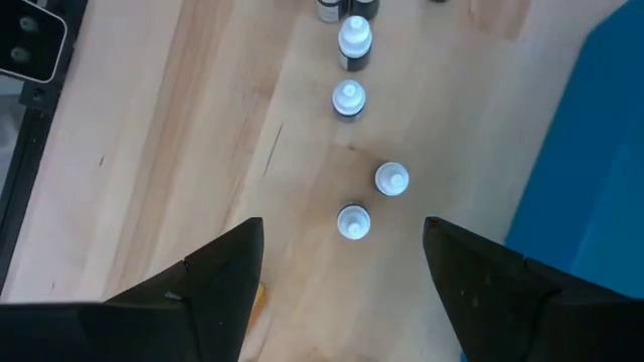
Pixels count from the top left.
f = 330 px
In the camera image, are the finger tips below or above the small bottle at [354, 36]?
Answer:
below
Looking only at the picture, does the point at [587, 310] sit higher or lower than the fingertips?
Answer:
lower
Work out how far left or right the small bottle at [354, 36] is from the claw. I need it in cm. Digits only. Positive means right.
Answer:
0.7
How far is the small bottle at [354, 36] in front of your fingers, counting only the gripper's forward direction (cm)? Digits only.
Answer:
8.5
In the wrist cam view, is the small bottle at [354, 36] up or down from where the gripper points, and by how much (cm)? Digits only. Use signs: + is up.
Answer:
6.6
